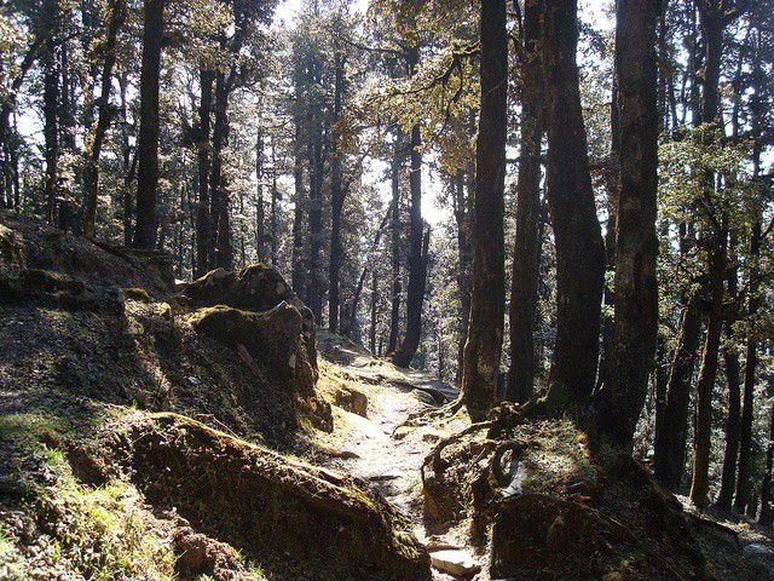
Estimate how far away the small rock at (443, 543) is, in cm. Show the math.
Edge pixels: (426, 548), (459, 545)
True span ~ 31.3 cm
Apparent span = sqrt((459 - 426)**2 + (548 - 545)**2) = 33 px
Focal length ~ 540 px
Distance = focal length * true span / apparent span = 540 * 31.3 / 33 = 512.2 cm
